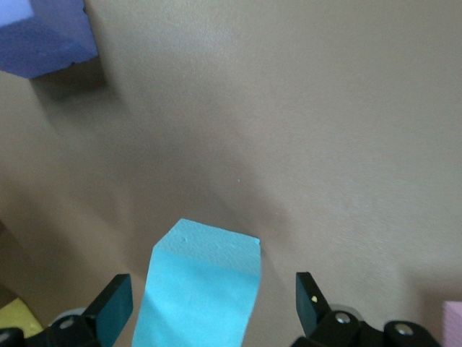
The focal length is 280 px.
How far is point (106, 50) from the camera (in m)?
0.20
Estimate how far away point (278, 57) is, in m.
0.19
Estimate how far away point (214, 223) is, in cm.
20.2
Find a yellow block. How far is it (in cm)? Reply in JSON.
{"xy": [16, 314], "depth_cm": 21.5}
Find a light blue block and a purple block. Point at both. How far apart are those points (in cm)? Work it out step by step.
Light blue block: at (203, 282), depth ~ 14.0 cm
Purple block: at (45, 34), depth ~ 15.3 cm
Gap in the image plane ~ 15.8 cm
Depth gap = 15.3 - 14.0 = 1.3 cm
Distance = sqrt(gap in the image plane**2 + depth gap**2) = sqrt(15.8**2 + 1.3**2) = 15.9 cm
